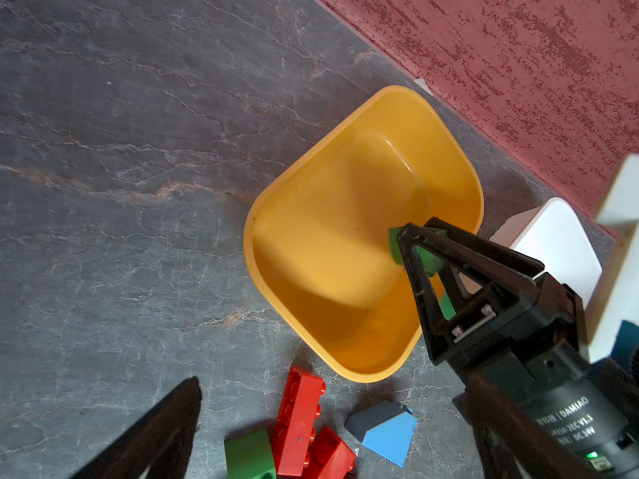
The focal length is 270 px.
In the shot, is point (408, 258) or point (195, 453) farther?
point (195, 453)

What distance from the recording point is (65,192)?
203 mm

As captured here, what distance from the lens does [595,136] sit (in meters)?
0.381

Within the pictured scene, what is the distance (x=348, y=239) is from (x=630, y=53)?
374 mm

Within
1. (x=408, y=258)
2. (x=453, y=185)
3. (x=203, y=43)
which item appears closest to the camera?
(x=408, y=258)

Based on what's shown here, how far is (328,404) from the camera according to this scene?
0.250 metres

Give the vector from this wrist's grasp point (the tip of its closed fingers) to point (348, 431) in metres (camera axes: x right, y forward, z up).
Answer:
(0.024, 0.159, -0.118)

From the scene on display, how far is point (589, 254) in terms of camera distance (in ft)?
1.167

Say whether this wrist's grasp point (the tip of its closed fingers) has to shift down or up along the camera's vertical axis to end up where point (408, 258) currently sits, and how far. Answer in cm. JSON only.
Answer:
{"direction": "up", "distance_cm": 3.9}

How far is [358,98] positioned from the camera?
0.325 m

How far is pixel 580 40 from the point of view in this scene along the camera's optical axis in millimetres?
289

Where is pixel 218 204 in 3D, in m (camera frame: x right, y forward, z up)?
(-0.088, 0.242, 0.029)

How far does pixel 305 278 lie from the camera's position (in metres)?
0.256

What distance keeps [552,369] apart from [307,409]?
164 millimetres

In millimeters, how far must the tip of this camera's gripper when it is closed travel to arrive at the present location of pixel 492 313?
88

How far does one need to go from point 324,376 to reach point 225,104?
257 mm

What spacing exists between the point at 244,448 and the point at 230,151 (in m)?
0.228

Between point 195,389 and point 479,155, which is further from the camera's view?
point 479,155

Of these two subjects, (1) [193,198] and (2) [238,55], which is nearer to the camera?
(1) [193,198]

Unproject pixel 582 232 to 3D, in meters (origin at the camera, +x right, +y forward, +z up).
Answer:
(0.364, 0.353, 0.009)

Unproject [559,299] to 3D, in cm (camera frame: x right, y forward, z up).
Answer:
(12.5, 13.3, -2.9)

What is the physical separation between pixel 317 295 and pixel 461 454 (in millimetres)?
242

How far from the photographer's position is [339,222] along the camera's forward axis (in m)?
0.280

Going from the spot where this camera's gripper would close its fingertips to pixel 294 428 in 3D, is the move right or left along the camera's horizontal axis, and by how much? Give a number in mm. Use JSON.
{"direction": "left", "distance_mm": 23}

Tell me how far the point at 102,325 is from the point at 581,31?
1.726ft

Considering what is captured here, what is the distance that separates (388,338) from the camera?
0.236 metres

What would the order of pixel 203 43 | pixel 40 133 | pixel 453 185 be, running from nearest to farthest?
pixel 40 133 → pixel 203 43 → pixel 453 185
